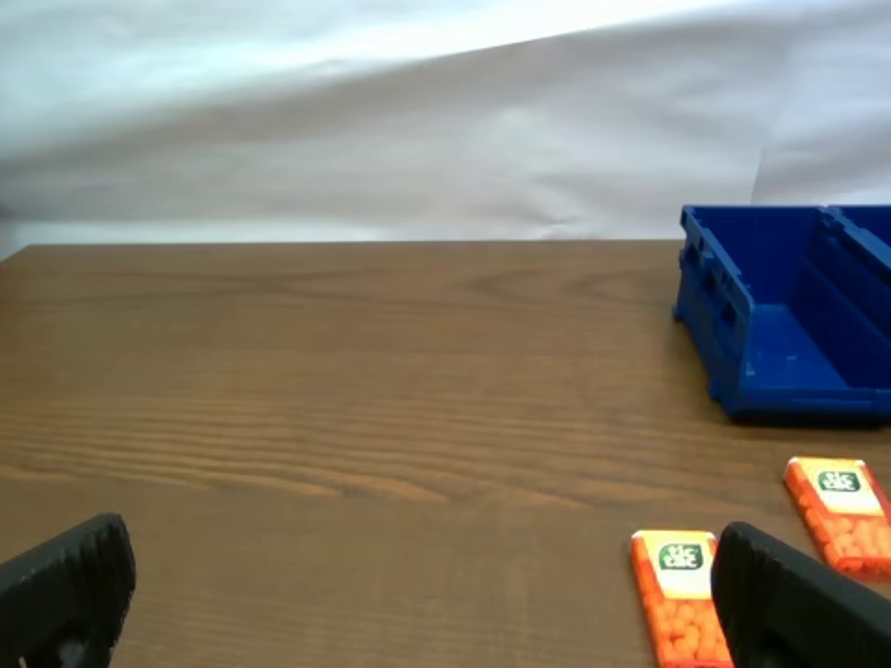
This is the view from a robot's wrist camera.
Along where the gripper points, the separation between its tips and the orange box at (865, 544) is 5.7 inches.
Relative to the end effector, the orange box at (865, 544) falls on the right.
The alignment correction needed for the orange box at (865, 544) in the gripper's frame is 7.9 inches to the right and 5.3 inches down.
